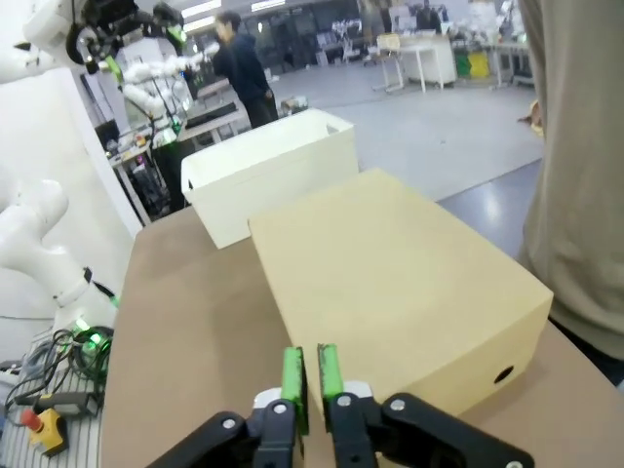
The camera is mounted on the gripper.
How far back from the lens is the surface at column 439, row 283 (cm)? Leave out the unit. -> 28.1
Would the surface at column 253, row 393 be more than 50 centimetres from the camera in this shot? Answer yes or no. -> No
Let me know whether the surface at column 169, row 326 is farther from the camera than 100 centimetres. Answer yes or no. -> No
